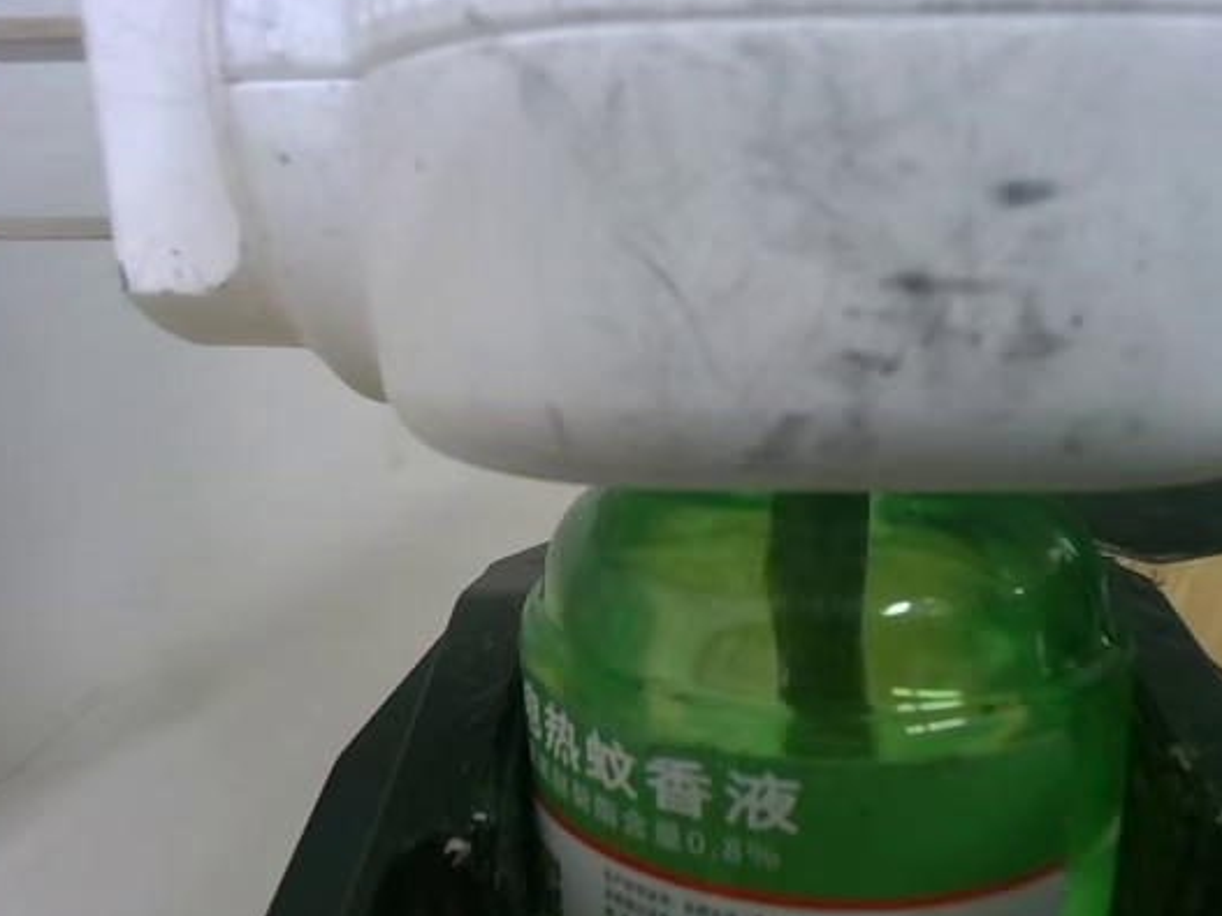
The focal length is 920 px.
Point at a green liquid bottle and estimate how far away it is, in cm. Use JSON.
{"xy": [745, 898], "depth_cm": 5.5}
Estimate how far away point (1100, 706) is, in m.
0.061
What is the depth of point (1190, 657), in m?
0.070
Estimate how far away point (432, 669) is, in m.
0.068
